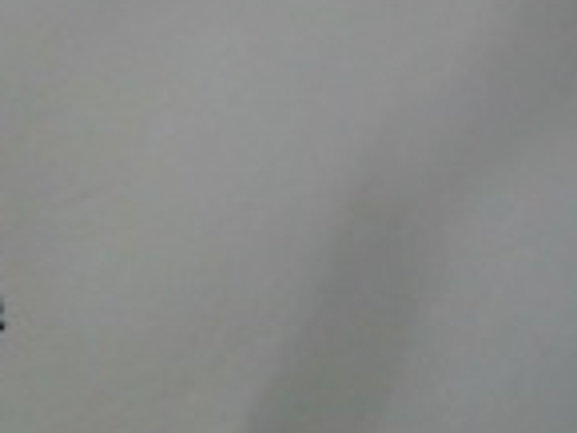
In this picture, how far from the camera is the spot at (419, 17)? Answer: 21.1 cm, roughly.
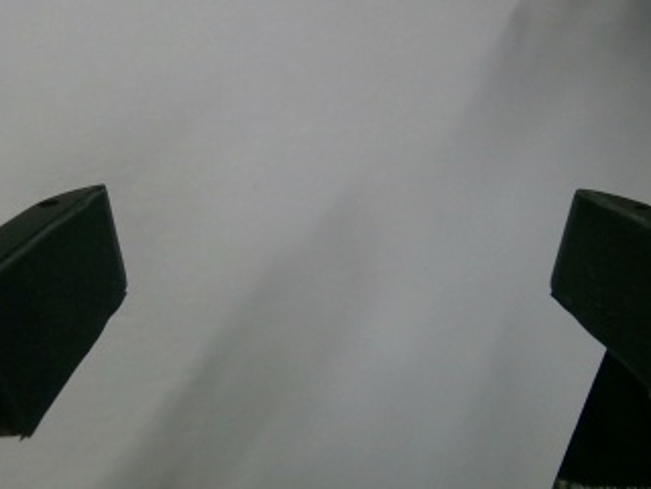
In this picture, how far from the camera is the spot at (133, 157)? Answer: 17.0 cm, roughly.
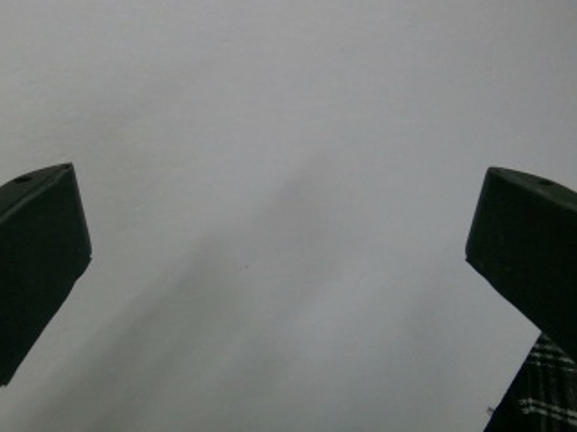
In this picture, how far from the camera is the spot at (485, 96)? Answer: 20.7 cm, roughly.
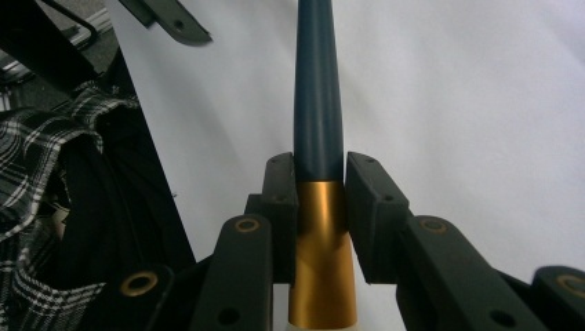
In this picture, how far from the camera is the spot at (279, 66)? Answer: 21.2 cm, roughly.
